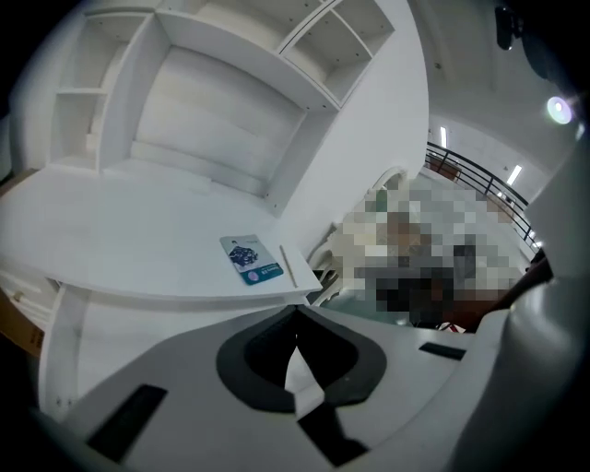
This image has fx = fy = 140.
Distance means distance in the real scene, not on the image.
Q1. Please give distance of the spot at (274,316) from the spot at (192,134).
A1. 71.9 cm

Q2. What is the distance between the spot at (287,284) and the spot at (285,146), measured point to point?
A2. 66.2 cm

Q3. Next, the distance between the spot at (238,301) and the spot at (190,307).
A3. 12.4 cm

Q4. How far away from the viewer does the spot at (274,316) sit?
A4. 8.6 cm

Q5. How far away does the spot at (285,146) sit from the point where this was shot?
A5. 63.6 cm

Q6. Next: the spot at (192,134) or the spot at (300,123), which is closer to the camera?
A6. the spot at (192,134)

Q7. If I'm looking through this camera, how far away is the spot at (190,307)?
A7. 26.1 cm

